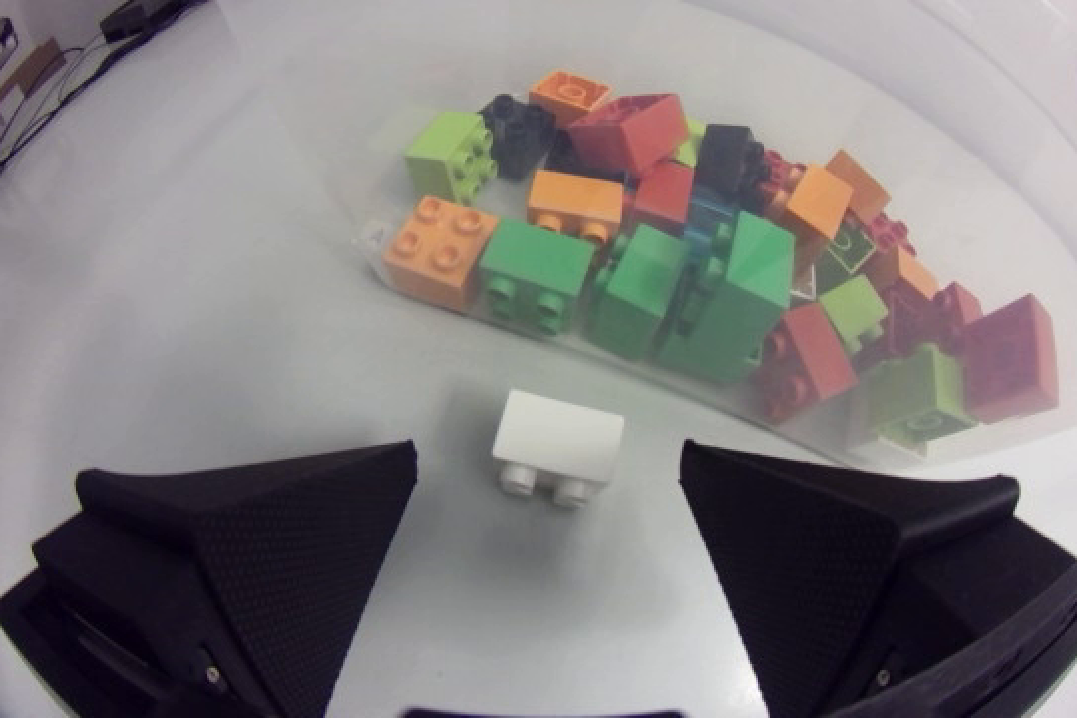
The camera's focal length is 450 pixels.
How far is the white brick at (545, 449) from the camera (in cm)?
11.4
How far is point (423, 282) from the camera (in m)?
0.149
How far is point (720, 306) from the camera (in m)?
0.099
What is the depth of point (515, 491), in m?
0.127
